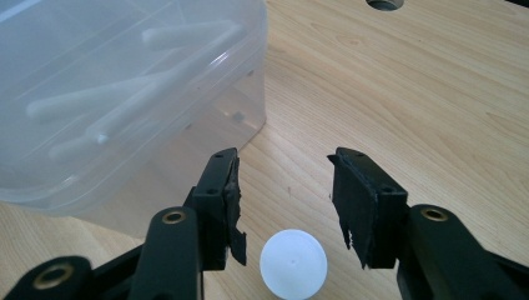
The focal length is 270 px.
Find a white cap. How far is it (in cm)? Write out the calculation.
Location: (292, 254)
Edges: (260, 264), (326, 264)
Size in the image = 326 - 260 = 66 px
True size ≈ 3.9 cm
Distance = focal length × true size / size in the image = 270 × 3.9 / 66 = 16.0 cm
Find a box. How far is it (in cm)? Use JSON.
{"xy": [132, 89], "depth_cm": 14.1}
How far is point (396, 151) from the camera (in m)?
0.250
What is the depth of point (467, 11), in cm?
33.7
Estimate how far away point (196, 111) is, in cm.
16.6
